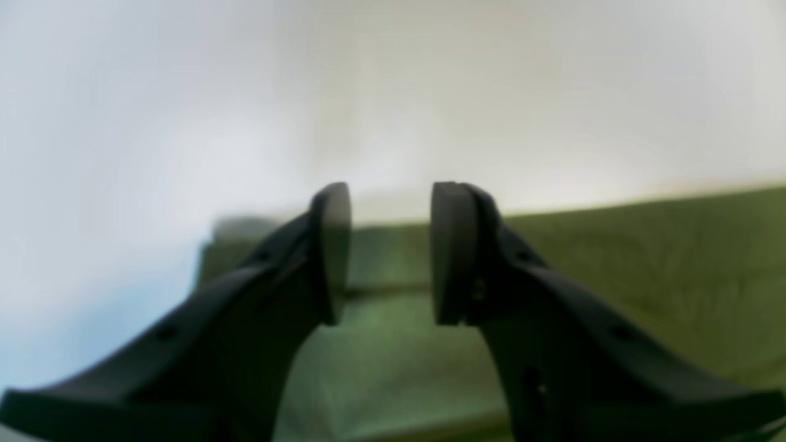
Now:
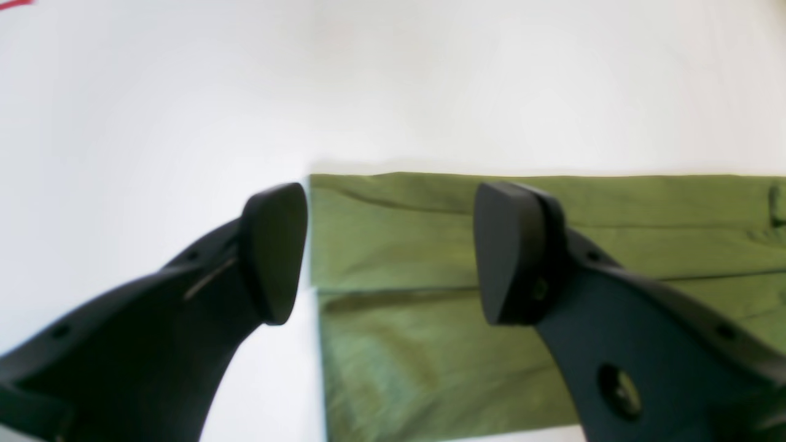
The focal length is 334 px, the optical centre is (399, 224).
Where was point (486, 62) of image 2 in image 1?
out of view
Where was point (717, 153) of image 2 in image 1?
out of view
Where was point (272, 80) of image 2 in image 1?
[133, 31]
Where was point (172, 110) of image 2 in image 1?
out of view
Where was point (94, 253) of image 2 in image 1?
out of view
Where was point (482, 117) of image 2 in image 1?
[498, 80]
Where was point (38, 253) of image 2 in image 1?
out of view
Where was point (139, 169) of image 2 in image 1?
out of view
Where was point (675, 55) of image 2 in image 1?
out of view
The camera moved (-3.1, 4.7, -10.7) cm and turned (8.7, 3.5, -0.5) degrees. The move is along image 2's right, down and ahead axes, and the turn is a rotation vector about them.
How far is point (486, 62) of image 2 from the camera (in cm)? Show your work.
Same point in image 1: out of view, so can't triangulate
Estimated depth ≈ 30.8 cm
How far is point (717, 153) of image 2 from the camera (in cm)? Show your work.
Same point in image 1: out of view, so can't triangulate
Estimated depth ≈ 33.2 cm
